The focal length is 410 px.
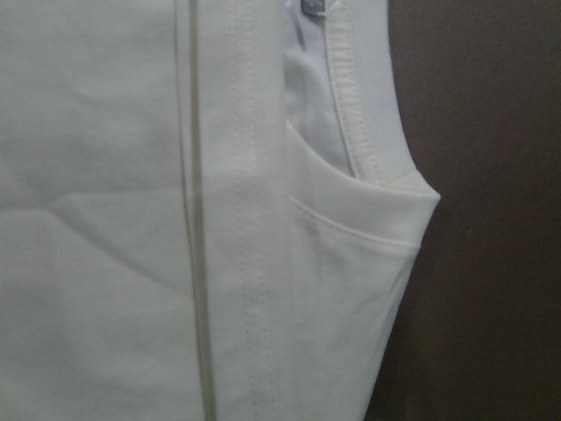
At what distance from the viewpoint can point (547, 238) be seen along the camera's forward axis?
17.9 centimetres

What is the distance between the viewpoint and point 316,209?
160 mm

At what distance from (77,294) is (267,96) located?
0.339ft

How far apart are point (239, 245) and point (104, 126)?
0.068 metres

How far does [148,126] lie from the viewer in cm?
15.5

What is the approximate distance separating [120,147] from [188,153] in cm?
2.5

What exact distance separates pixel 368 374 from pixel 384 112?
0.348 ft

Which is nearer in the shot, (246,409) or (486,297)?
(246,409)

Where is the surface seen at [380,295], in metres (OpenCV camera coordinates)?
(0.039, 0.034, 0.160)

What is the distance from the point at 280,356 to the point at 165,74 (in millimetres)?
117

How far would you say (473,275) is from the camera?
6.78 inches

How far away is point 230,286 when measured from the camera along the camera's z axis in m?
0.154

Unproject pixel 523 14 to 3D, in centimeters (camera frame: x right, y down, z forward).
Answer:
(11.3, -9.1, 18.7)

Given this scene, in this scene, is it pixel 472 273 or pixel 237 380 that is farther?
pixel 472 273

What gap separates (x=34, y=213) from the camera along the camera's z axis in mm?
147

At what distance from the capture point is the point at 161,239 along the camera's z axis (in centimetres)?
15.3

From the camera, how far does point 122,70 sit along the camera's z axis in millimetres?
156

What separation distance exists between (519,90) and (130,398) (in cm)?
20.6

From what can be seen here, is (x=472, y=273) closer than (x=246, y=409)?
No

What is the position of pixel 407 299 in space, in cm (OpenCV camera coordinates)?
(5.2, 3.7, 16.7)

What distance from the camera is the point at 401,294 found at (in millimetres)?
164
